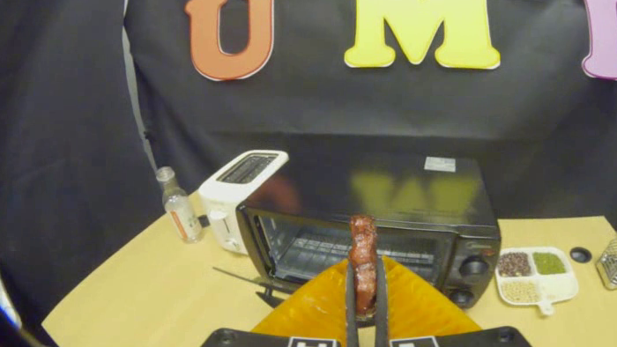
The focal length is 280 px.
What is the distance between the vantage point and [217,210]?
0.503 metres

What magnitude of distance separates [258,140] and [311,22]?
1.253 feet

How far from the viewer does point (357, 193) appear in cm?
37.6

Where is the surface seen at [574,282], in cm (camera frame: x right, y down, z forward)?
(44.7, 24.9, 29.5)

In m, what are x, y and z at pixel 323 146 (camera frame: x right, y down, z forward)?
(0.036, -0.077, 0.710)

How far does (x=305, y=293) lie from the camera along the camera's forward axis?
0.110m

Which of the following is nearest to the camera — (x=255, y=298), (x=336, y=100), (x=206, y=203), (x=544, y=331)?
(x=544, y=331)

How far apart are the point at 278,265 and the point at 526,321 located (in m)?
0.423

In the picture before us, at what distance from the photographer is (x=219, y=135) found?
818 mm

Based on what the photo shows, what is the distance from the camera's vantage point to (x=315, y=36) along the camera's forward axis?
1.976 ft

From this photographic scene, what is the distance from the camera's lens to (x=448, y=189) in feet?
1.148

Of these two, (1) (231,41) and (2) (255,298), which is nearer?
(2) (255,298)

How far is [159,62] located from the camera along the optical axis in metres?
0.790

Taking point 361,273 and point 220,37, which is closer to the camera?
point 361,273

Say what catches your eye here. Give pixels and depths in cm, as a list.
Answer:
- food [363, 260]: 12.5 cm
- divided dish [537, 276]: 34.8 cm
- toaster oven [376, 209]: 33.6 cm

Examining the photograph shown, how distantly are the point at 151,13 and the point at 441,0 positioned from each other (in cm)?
91.3

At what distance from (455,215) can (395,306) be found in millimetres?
242

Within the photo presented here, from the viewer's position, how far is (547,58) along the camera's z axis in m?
0.409
